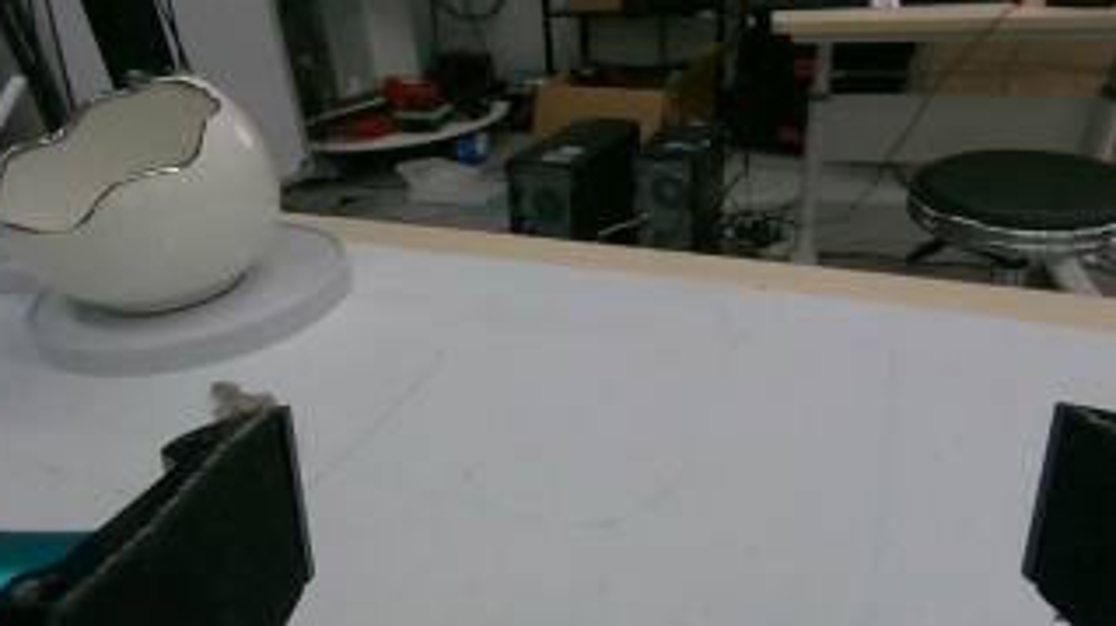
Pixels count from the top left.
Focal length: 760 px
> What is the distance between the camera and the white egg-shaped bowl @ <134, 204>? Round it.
0.34 m from the camera.
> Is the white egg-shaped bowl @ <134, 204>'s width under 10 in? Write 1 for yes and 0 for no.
1
